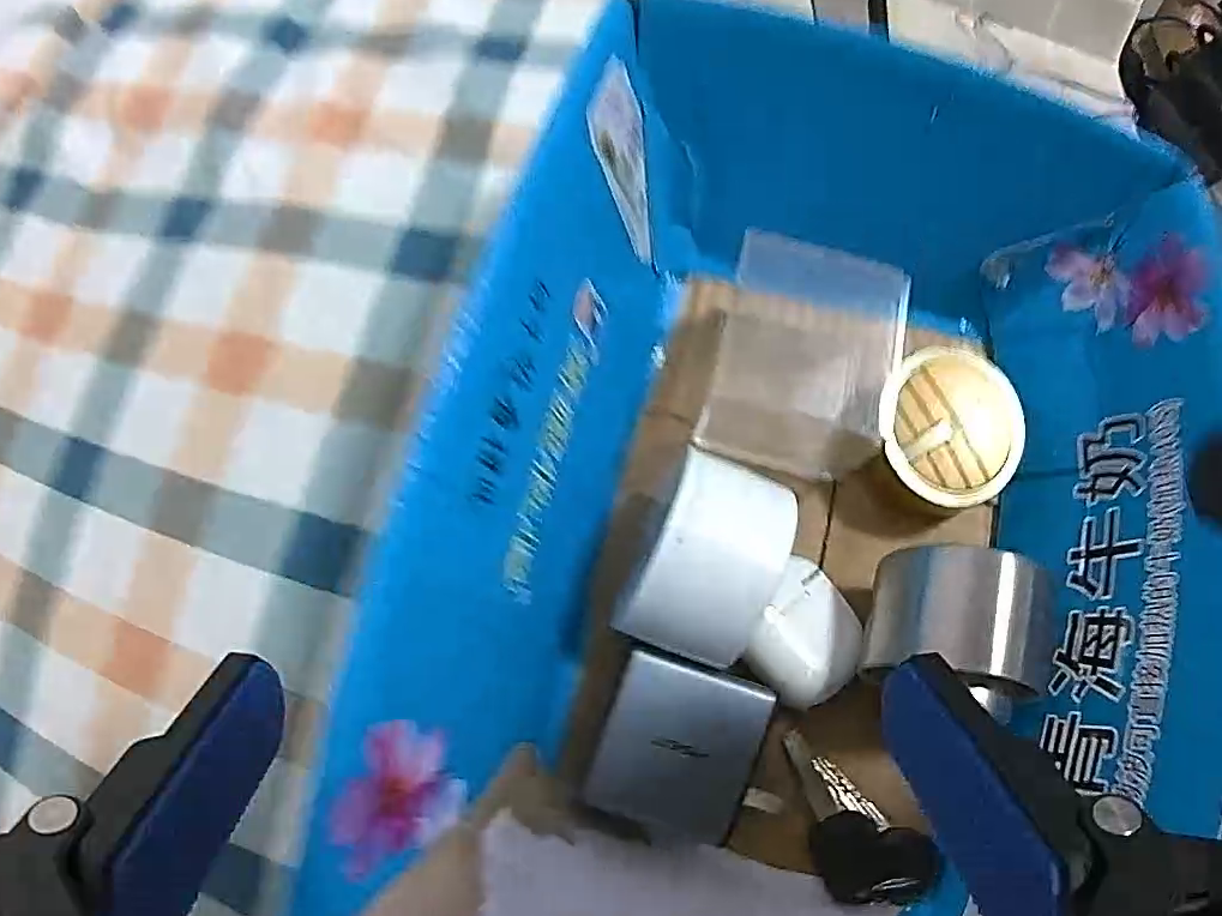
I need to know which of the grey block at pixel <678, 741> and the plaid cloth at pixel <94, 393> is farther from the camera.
plaid cloth
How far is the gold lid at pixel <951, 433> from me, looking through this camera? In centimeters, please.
26.5
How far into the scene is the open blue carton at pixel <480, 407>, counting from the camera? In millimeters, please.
204
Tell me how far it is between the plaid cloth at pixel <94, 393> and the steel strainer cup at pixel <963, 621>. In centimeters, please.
40.6
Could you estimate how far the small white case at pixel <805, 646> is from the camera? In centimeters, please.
25.2
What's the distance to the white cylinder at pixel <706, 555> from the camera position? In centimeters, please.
22.4
